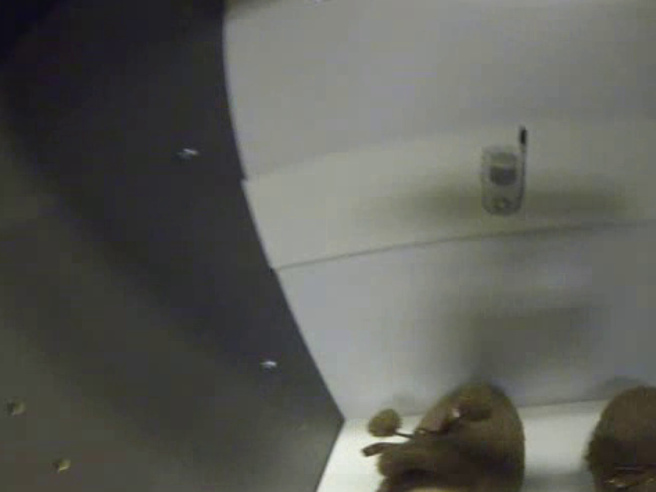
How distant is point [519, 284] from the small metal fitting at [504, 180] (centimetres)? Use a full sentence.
The small metal fitting at [504, 180] and point [519, 284] sit about 8.0 cm from each other.

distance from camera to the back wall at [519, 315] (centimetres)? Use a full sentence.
From the viewpoint of this photo, the back wall at [519, 315] is 28.0 cm away.

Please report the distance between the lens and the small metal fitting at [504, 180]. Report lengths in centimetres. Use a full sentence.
The distance from the camera to the small metal fitting at [504, 180] is 25.2 cm.

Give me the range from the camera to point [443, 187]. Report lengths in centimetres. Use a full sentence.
By my estimate, point [443, 187] is 26.8 cm from the camera.

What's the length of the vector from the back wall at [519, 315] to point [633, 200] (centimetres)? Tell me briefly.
Straight-line distance, the back wall at [519, 315] to point [633, 200]: 11.7 cm.

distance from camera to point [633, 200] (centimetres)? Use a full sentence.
The distance from the camera to point [633, 200] is 22.3 cm.

